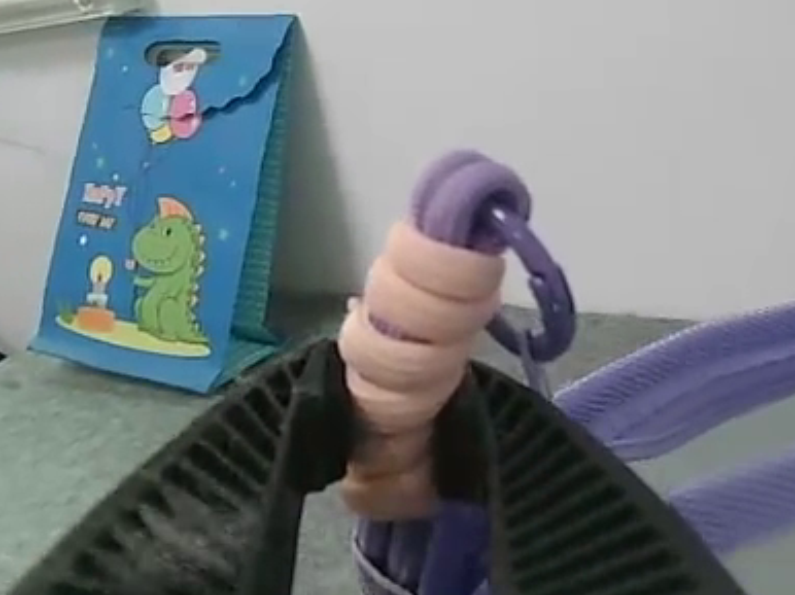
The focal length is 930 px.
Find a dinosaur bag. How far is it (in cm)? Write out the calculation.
Location: (174, 190)
Opposite edges: (149, 379), (178, 17)
Apparent size = √((178 − 149)² + (379 − 17)²) = 363 px
Physical size ≈ 27.0 cm
Distance from the camera = focal length × physical size ÷ apparent size = 930 × 27.0 ÷ 363 = 69.2 cm
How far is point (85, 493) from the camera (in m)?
0.55
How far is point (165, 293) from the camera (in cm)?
66.0
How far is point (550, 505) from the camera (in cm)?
9.7
